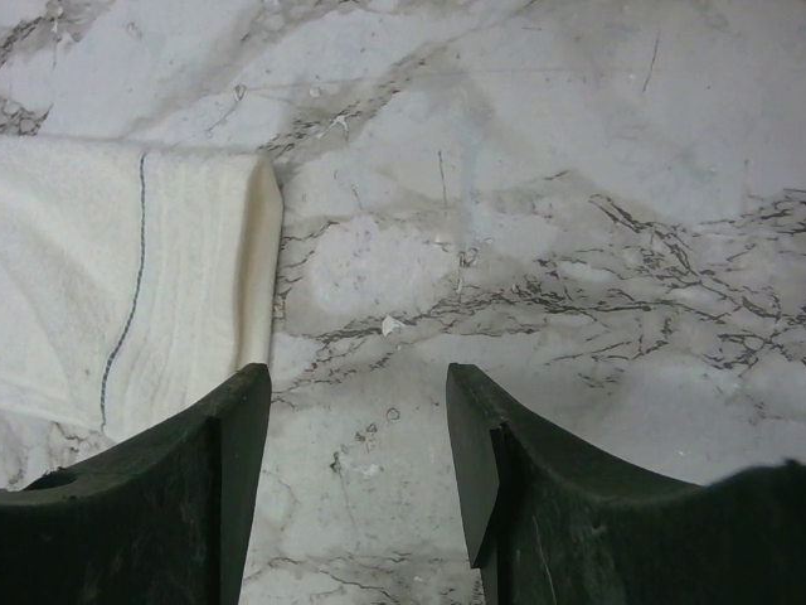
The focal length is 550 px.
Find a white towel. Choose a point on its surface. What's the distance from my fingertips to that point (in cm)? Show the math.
Where the fingertips would meet: pixel (359, 373), depth ≈ 14.9 cm
White towel: pixel (63, 259), depth ≈ 30.3 cm
Ahead = object depth - fingertip depth = 30.3 - 14.9 = 15.4 cm
Right of the fingertips ≈ -17.3 cm
Down from the fingertips ≈ -4.5 cm
Straight-line distance = √(ahead² + right² + down²) = √(15.4² + (-17.3)² + (-4.5)²) = 23.6 cm
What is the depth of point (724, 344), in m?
0.183
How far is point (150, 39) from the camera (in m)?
0.279
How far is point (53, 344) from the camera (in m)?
0.307
